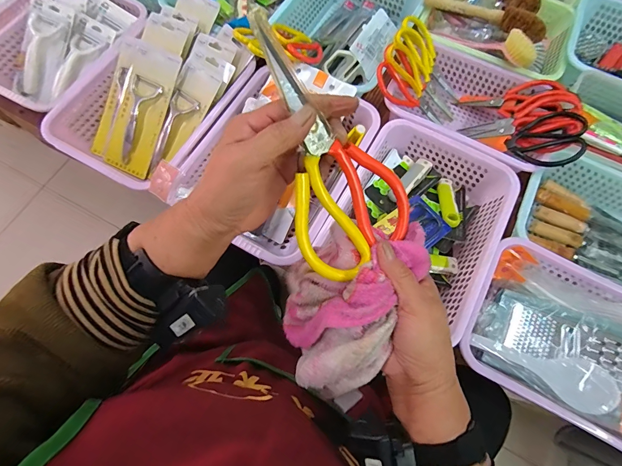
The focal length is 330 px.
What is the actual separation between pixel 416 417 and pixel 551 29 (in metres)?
0.873

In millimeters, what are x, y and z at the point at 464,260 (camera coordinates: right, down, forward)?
(255, 46, 551)

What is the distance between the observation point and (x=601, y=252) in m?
0.586

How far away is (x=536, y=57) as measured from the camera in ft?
2.259

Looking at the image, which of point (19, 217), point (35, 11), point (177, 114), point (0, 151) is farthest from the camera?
point (0, 151)

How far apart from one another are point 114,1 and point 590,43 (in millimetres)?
1044

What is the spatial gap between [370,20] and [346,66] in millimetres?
130

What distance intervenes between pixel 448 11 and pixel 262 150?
27.16 inches

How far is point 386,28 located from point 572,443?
1139mm

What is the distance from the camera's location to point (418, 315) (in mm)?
269

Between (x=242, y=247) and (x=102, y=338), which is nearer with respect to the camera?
(x=102, y=338)

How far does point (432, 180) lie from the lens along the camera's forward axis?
60.1cm

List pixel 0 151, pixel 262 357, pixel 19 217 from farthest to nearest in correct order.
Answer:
1. pixel 0 151
2. pixel 19 217
3. pixel 262 357

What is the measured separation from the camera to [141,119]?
59.0cm

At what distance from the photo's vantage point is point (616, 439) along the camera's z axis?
1.424 ft

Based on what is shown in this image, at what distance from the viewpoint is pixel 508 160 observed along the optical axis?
1.892 ft

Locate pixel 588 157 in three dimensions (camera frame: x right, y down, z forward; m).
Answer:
(0.497, -0.135, 0.594)

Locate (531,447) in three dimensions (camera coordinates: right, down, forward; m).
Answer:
(0.601, 0.586, 0.904)

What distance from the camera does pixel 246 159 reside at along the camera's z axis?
0.229m

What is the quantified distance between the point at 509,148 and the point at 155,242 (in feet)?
1.968

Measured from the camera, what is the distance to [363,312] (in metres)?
0.262

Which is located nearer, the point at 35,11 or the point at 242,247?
the point at 242,247

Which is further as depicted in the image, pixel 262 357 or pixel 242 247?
pixel 242 247
